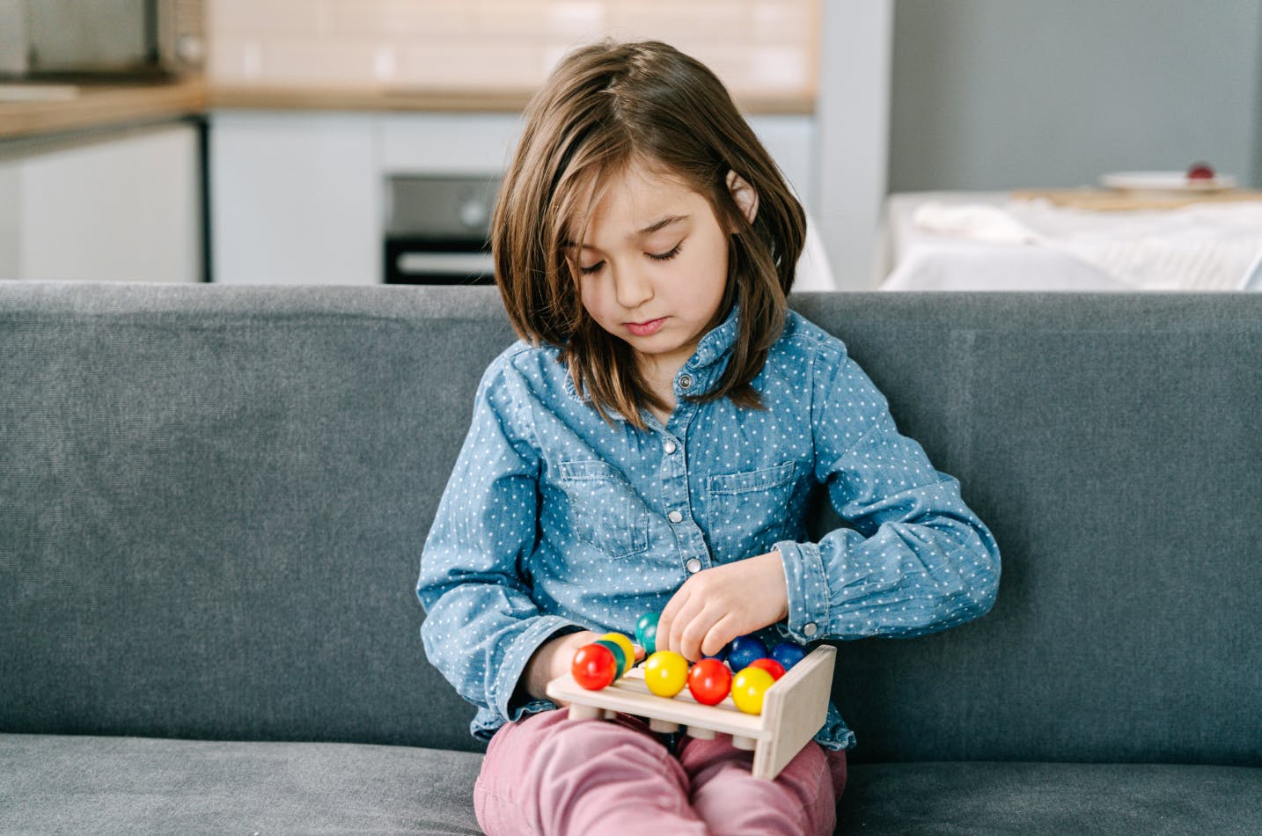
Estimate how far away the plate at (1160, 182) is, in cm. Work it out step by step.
Edge pixels: (1099, 181), (1236, 181)
True size: about 30.3 cm
Size in the image = 1236 - 1099 = 137 px
Focal length: about 1300 px
Distance = focal length * true size / size in the image = 1300 * 30.3 / 137 = 287.5 cm
